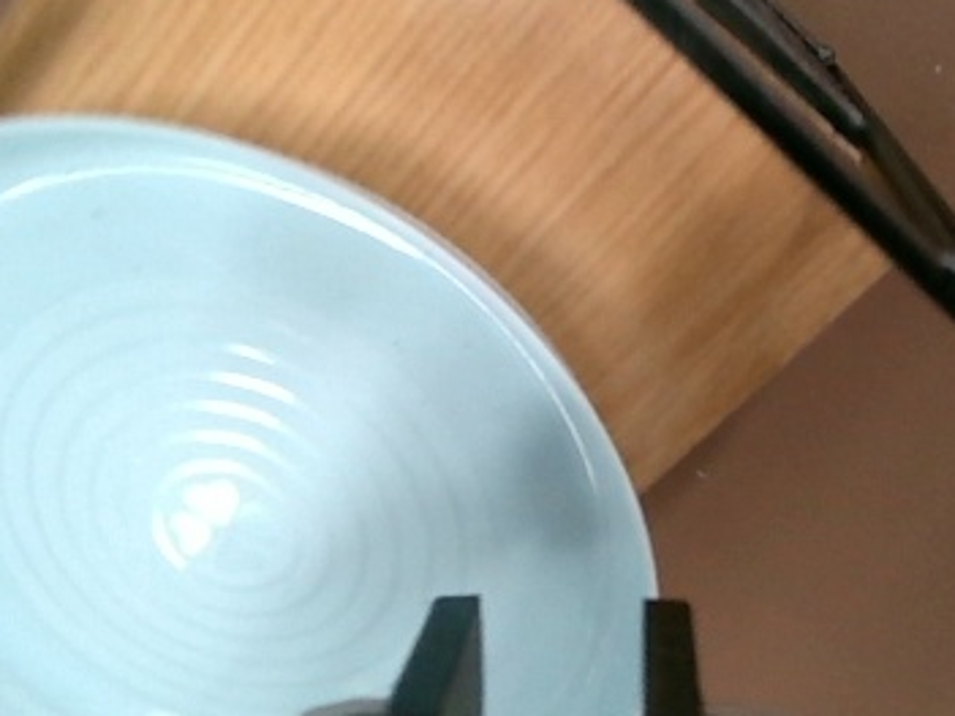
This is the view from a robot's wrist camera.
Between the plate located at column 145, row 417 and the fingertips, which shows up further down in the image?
The fingertips.
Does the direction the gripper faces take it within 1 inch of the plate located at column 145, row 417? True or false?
False.
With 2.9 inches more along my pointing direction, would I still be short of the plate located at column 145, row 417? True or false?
False.
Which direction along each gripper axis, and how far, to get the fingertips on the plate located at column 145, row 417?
3.3 inches left, 1.2 inches up, 1.7 inches forward.
